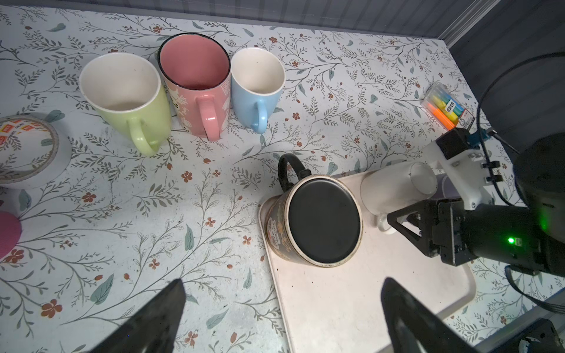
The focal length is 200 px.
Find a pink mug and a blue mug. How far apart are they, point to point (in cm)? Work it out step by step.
Pink mug: at (193, 59), depth: about 29.0 cm
Blue mug: at (257, 70), depth: about 33.4 cm
Gap in the image plane: about 9.0 cm
Depth gap = 33.4 - 29.0 = 4.4 cm
Straight-line distance = sqrt(gap in the image plane^2 + depth gap^2) = sqrt(9.0^2 + 4.4^2) = 10.0 cm
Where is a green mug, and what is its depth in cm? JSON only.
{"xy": [120, 86], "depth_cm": 27.4}
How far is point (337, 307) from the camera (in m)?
0.313
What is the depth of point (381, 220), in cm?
36.9
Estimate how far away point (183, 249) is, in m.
0.287
